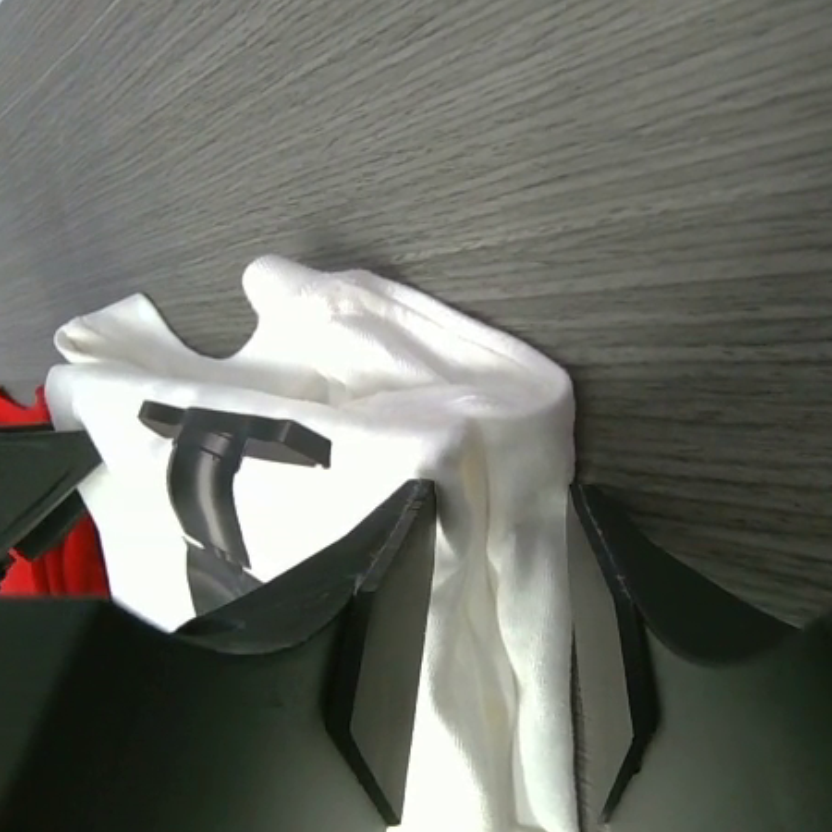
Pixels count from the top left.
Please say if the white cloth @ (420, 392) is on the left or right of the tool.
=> Left.
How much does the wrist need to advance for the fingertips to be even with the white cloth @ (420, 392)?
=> 0.9 inches.
